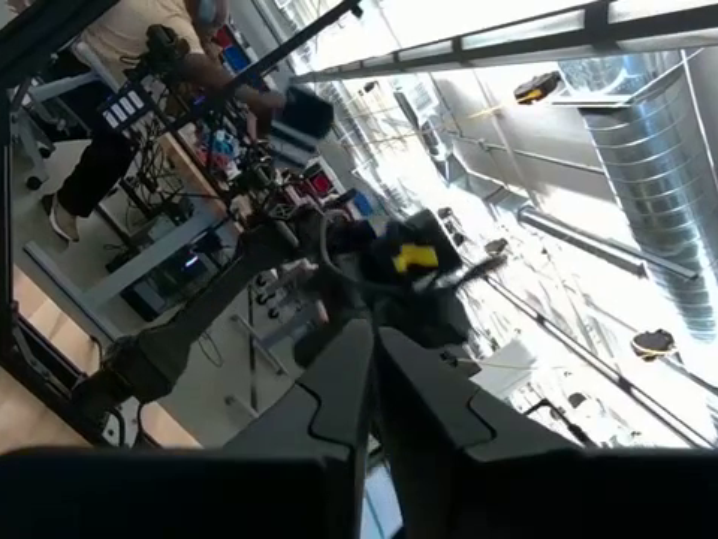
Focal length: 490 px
Looking through the camera, pixel (706, 243) is about 2.8 m away.
As for pixel (591, 181) and pixel (545, 36), the farther away is pixel (591, 181).
The range from the camera to pixel (109, 289) is 2.1 m.
Pixel (437, 178) lies at a distance from pixel (591, 181) of about 1.8 m.
